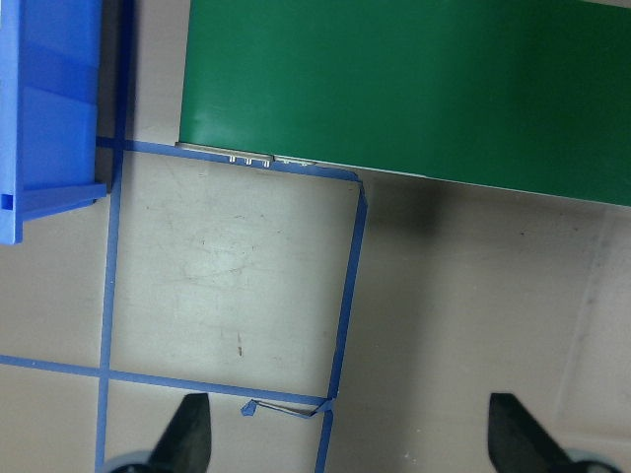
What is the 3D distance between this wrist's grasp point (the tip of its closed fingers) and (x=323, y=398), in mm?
345

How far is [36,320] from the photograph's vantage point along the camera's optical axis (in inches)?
18.53

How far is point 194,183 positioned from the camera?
44.5 centimetres

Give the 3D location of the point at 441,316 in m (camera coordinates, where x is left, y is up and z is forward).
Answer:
(-0.126, -0.081, 0.470)

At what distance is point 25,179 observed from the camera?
327 millimetres

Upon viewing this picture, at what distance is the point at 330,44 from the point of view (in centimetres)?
35.5

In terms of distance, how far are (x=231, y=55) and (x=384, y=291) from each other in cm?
26.2

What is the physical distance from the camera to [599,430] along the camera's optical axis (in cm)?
49.3

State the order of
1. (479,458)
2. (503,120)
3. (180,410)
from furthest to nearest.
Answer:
(479,458)
(503,120)
(180,410)

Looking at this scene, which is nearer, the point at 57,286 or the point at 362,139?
the point at 362,139

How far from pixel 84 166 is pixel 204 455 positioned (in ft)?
1.16

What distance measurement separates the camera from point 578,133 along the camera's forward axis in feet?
1.21

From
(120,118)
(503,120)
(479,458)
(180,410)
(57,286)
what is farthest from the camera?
(479,458)

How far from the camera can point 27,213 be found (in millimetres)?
324

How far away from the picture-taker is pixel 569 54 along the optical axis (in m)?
0.36

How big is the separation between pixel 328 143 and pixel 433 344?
24.3 cm

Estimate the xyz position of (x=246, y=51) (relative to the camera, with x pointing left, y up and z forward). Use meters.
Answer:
(0.055, 0.145, 0.355)

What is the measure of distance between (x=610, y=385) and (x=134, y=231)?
0.52 m

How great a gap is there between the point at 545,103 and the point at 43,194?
395mm

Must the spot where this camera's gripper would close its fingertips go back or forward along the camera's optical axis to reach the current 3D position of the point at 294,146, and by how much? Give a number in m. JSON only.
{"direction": "forward", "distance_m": 0.207}

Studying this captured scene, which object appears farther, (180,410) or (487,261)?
(487,261)

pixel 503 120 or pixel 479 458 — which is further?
pixel 479 458

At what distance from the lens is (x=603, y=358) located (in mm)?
478

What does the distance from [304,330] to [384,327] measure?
82 mm

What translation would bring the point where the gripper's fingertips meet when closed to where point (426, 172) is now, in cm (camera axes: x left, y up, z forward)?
(-7.5, 11.1, 21.0)

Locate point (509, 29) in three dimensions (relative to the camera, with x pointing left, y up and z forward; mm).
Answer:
(-148, 162, 354)

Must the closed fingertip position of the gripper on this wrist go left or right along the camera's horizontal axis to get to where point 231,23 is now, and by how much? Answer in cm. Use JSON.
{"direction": "left", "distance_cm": 7.9}
